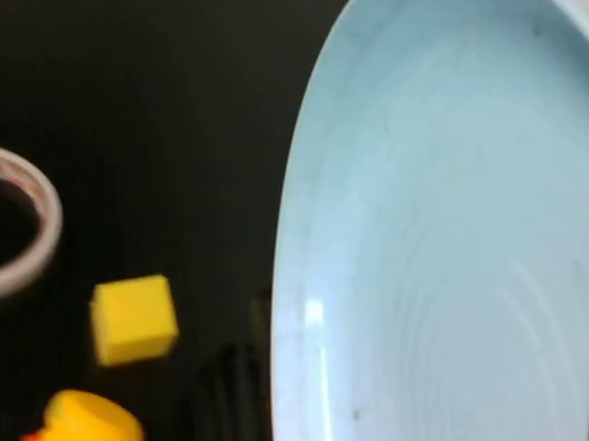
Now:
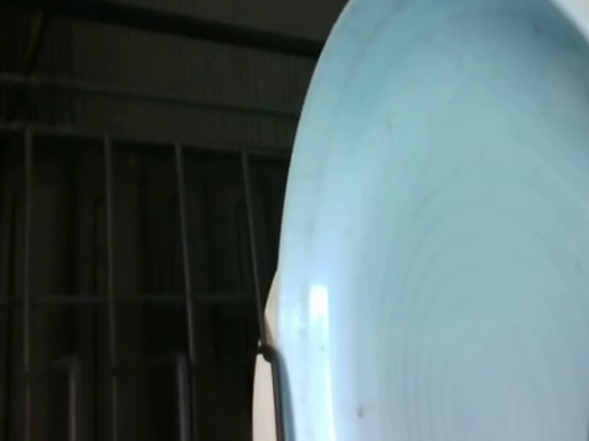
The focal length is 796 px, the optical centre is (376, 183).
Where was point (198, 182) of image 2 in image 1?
hidden
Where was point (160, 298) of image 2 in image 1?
out of view
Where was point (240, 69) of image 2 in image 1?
hidden
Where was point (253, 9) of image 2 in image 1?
hidden
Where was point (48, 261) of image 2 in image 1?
out of view
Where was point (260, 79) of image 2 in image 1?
hidden
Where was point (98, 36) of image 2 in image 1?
hidden
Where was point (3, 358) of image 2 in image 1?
out of view
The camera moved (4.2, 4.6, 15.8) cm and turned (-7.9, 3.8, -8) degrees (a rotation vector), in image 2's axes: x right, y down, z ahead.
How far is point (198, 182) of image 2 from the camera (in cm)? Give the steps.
Same point in image 1: hidden, so can't triangulate
Depth by eye ≈ 35.2 cm
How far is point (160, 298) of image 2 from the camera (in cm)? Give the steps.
Same point in image 1: out of view, so can't triangulate
Depth by eye ≈ 32.4 cm
